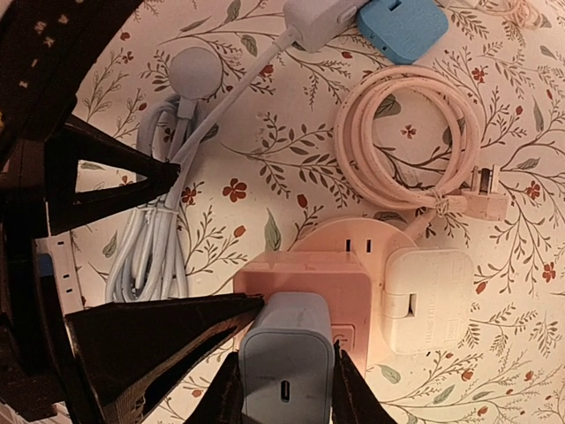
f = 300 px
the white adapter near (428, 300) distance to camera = 15.7 centimetres
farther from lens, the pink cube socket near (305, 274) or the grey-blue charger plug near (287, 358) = The pink cube socket
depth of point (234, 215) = 21.3 centimetres
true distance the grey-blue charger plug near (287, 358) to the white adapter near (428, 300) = 11.5 centimetres
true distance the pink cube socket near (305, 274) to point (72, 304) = 22.2 centimetres
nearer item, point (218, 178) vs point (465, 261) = Point (465, 261)
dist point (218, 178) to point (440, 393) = 25.5 centimetres
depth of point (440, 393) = 20.0 centimetres
